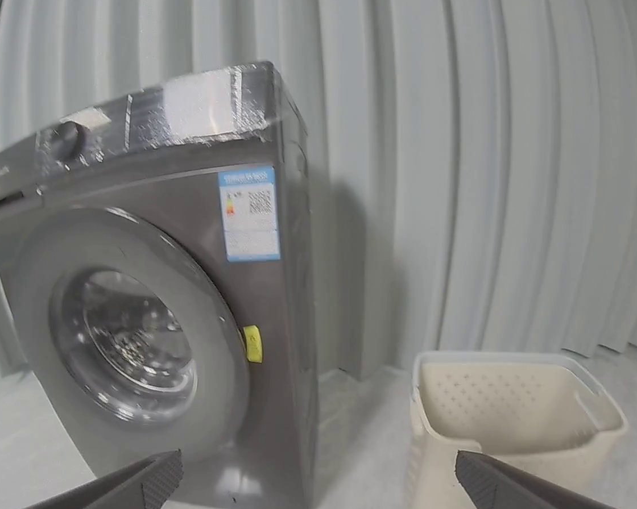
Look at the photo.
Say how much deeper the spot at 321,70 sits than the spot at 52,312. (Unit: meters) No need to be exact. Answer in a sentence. From the camera, the spot at 321,70 is more distant than the spot at 52,312 by 0.44 metres.
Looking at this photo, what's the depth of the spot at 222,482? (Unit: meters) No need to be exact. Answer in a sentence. The z-distance from the camera to the spot at 222,482 is 0.48 metres.
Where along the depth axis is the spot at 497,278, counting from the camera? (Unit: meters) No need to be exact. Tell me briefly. The spot at 497,278 sits 0.96 metres from the camera.
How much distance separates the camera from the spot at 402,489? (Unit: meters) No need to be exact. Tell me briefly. The scene depth at the spot at 402,489 is 0.57 metres.
